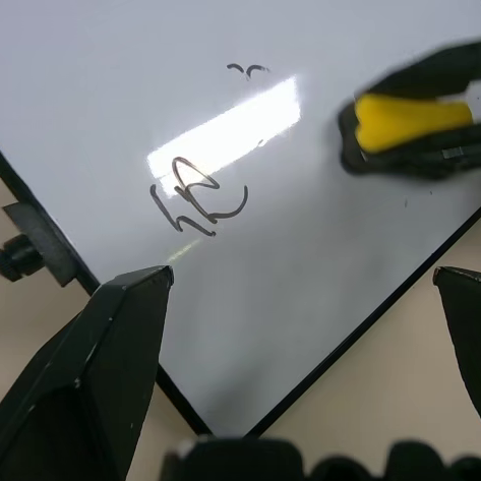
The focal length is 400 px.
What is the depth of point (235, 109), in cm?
17.6
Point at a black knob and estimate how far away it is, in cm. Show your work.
Position in the image: (18, 259)
Endpoints: (5, 242), (26, 274)
Size in the image = √((26 - 5)² + (274 - 242)²) = 38 px
Actual size ≈ 1.3 cm
Distance = focal length × actual size / size in the image = 400 × 1.3 / 38 = 13.7 cm
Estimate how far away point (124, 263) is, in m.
0.152
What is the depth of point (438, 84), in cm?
17.1
